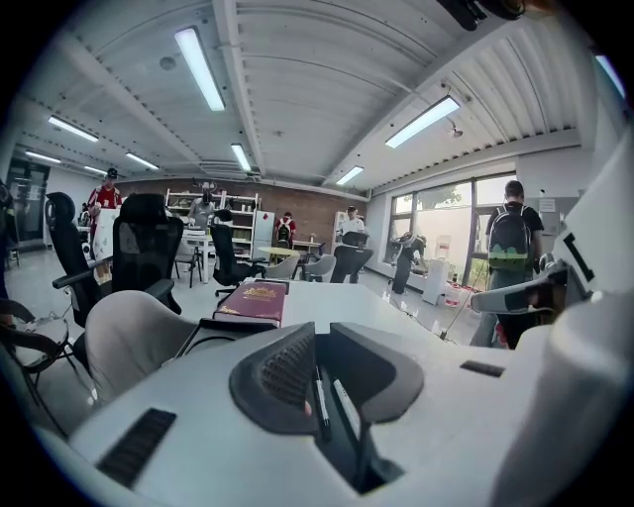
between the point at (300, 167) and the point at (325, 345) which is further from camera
point at (300, 167)
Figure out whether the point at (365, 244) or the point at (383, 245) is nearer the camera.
point at (365, 244)
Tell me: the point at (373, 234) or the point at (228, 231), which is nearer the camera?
point at (228, 231)
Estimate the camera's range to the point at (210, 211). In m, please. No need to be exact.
2.4
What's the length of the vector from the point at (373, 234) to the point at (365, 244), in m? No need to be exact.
3.3
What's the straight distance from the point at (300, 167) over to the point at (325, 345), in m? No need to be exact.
4.2
